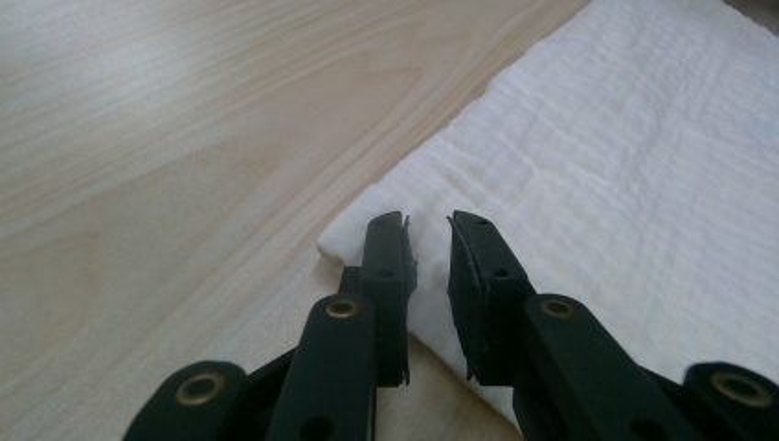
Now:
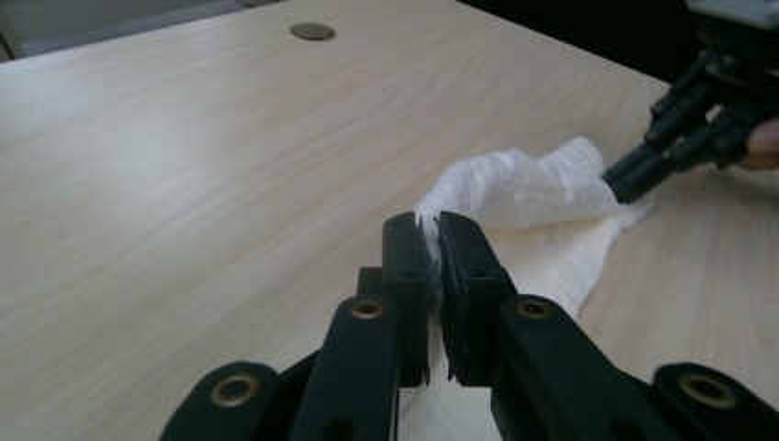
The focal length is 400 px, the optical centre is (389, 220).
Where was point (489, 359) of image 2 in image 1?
on the gripper
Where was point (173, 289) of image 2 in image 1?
[79, 51]
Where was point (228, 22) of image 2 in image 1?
out of view
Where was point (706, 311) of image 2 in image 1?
[753, 134]
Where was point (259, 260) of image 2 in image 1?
[200, 32]
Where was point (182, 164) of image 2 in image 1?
out of view
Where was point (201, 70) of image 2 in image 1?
out of view
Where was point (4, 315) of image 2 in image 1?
out of view
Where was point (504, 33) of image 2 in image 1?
out of view
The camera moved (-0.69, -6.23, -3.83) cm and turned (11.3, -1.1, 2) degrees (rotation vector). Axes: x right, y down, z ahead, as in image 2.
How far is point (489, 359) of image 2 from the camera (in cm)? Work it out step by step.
Match in image 1: it moves with the camera, so can't triangulate
Estimated depth ≈ 7.9 cm
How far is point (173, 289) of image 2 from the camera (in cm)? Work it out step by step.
Match in image 1: (79, 51)
Lens distortion: small
With the camera's turn undone = (79, 51) rotated by (-11.3, 1.1, -2) degrees = (104, 149)
Disparity in y = 149 − 289 = -140 px
Pixels from centre = 149 − 220 = -71 px
Depth = (focal length × move down − pixels from centre × move ahead) / disparity = (400 × (-6.23) − (-71) × (-3.83)) / (-140) = (-2492 − 271.93) / (-140) = -2763.93 / (-140) = 19.7 cm
